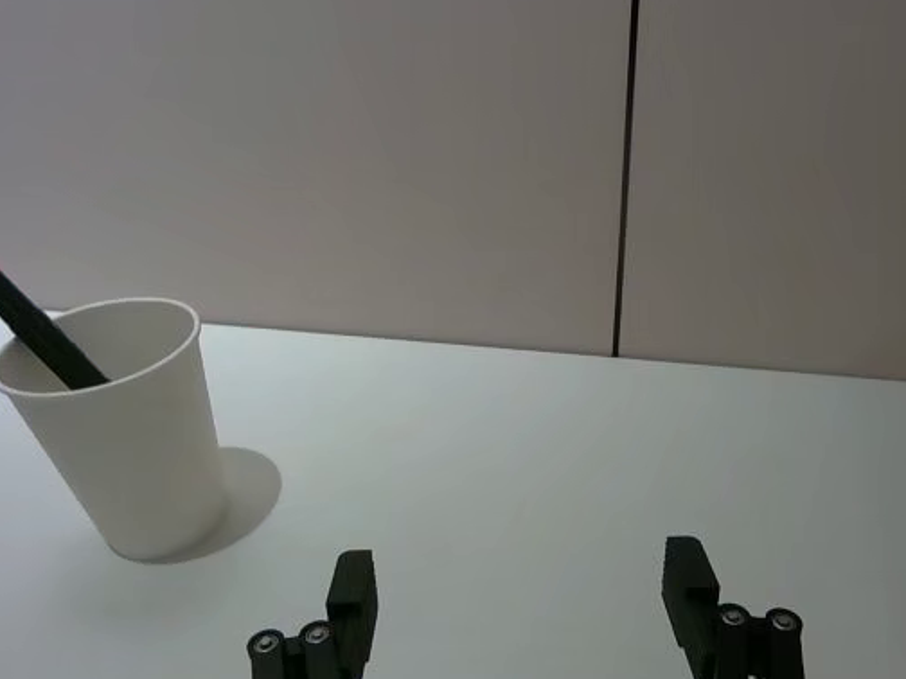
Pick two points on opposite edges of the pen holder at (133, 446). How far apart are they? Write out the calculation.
Physical size: about 13.0 cm
Opposite edges: (68, 312), (218, 520)
Size in pixels = sqrt((218 - 68)^2 + (520 - 312)^2) = 256 px
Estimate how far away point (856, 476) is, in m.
0.40
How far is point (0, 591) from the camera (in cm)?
34.9
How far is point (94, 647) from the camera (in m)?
0.32
